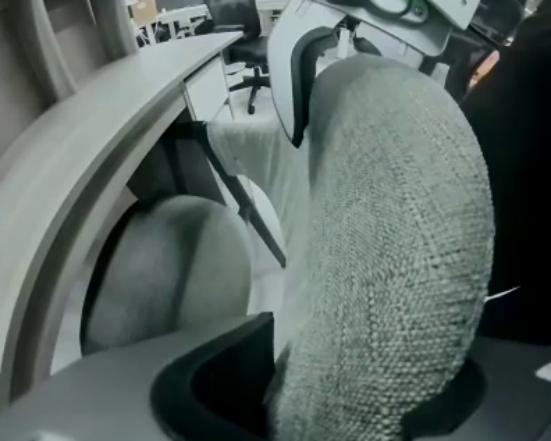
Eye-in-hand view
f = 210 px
The camera sees the surface at (274, 64) at a depth of 14.0 centimetres.
The camera sees the surface at (181, 246) at a depth of 45.0 centimetres.
The camera sees the surface at (178, 63) at a depth of 35.4 centimetres.
The camera sees the surface at (146, 277) at a depth of 41.4 centimetres.
The camera sees the surface at (192, 150) at a depth of 52.1 centimetres.
